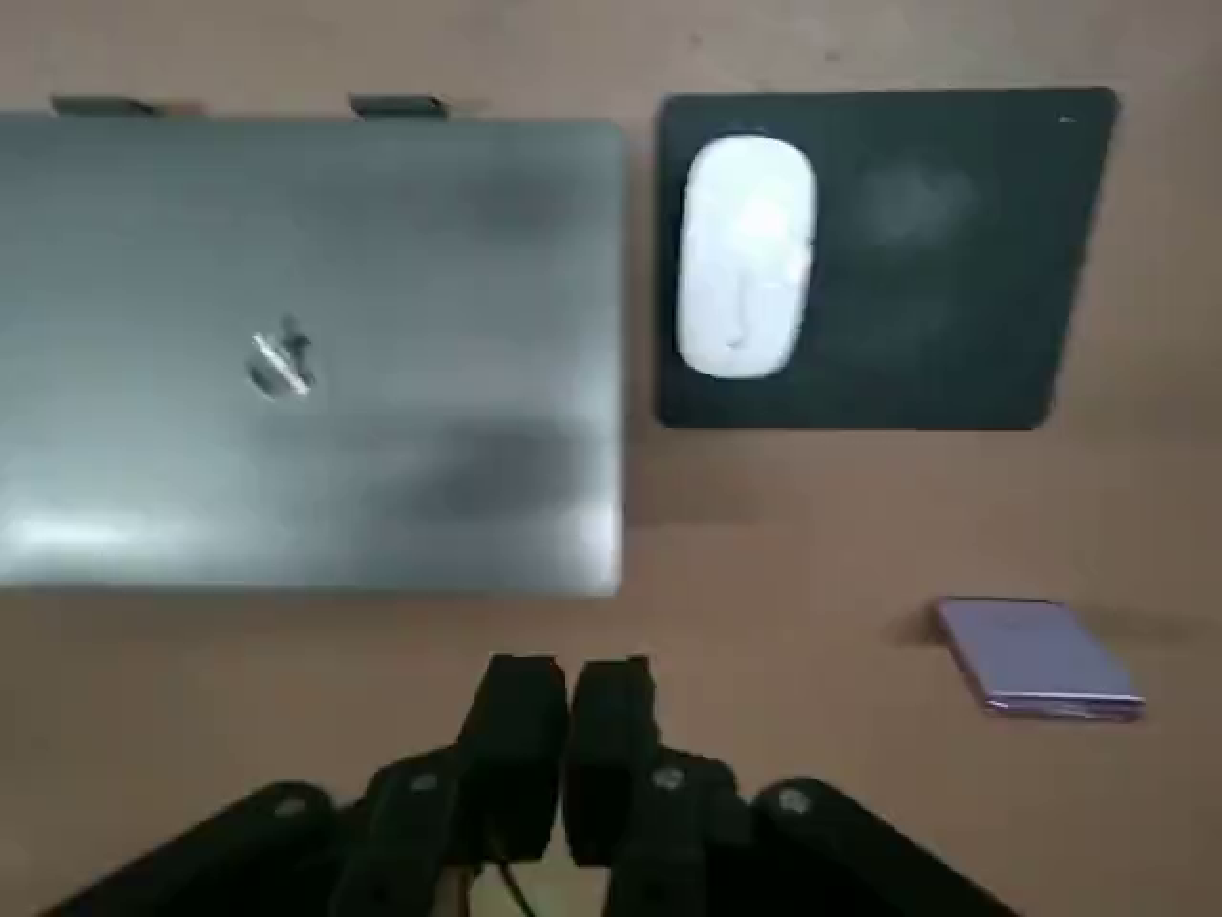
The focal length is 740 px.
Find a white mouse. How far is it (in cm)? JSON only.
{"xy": [749, 277], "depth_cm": 33.7}
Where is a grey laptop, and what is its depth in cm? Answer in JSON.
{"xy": [314, 354], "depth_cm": 32.6}
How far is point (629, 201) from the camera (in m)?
0.349
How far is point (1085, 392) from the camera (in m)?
0.379
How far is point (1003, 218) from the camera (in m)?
0.345
